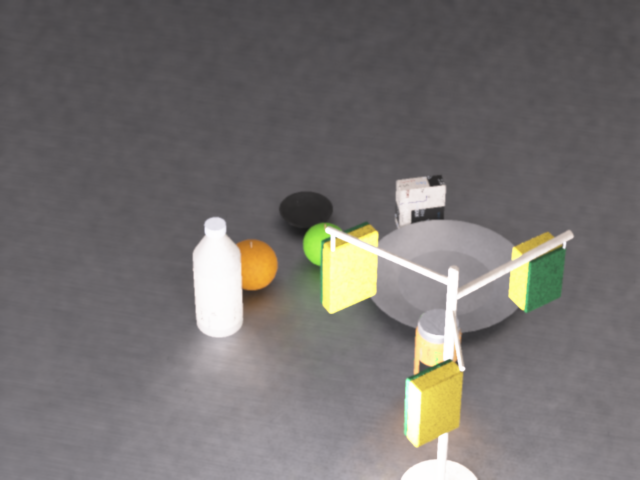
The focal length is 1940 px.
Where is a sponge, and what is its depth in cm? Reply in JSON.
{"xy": [433, 402], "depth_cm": 235.2}
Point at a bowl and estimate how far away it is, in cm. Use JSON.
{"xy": [306, 209], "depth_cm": 309.5}
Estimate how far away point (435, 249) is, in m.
3.023
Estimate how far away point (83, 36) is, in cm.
344.8
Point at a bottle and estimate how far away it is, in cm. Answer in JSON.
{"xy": [217, 281], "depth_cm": 281.1}
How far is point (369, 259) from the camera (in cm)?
250.1
